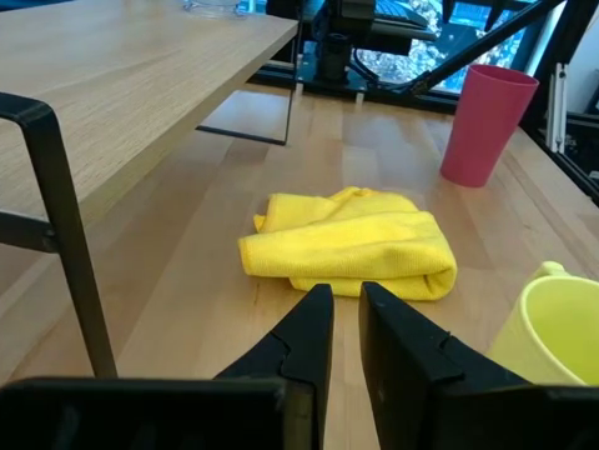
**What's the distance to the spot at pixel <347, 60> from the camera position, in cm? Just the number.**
70.9

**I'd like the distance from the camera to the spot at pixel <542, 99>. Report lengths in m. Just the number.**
0.680

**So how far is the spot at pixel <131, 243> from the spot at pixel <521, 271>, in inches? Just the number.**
13.8

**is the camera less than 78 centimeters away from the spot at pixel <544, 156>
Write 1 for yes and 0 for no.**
1

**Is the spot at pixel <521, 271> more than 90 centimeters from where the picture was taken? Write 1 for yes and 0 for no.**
0

